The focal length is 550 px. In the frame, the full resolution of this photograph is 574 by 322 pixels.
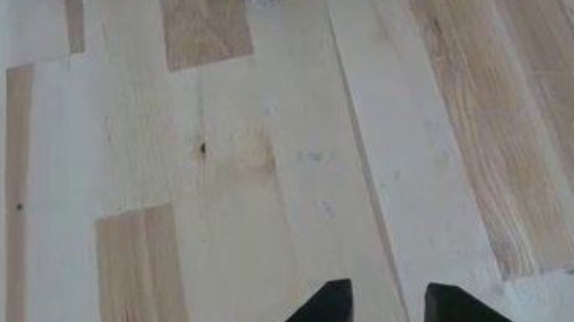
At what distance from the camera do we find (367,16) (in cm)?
30.0

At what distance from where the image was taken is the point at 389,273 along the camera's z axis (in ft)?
0.780

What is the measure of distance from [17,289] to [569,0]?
0.312 m

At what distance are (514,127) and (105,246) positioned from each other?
0.203m

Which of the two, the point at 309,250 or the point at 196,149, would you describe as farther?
the point at 196,149

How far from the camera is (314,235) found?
25.1cm

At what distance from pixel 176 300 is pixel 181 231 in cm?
3.3

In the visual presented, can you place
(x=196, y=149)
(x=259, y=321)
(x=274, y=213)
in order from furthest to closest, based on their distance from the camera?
(x=196, y=149) → (x=274, y=213) → (x=259, y=321)

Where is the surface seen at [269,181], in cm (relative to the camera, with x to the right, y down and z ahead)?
(-0.8, 1.0, 26.6)

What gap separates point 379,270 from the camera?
239 mm

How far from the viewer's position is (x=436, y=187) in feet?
0.827

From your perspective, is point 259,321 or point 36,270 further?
point 36,270

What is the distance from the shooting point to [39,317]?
253 mm

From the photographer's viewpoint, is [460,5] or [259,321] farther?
[460,5]

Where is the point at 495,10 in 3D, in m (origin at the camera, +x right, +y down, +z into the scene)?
(0.112, -0.080, 0.290)

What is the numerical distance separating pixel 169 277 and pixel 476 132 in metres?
0.160

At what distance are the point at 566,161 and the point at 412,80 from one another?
0.085 metres

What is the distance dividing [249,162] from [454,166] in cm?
9.9

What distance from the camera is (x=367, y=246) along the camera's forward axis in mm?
245

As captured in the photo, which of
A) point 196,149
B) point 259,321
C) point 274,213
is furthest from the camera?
point 196,149

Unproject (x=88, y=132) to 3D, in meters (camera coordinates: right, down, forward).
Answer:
(-0.101, -0.014, 0.293)

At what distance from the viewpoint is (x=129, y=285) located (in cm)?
25.3

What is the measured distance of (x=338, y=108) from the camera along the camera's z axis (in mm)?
278
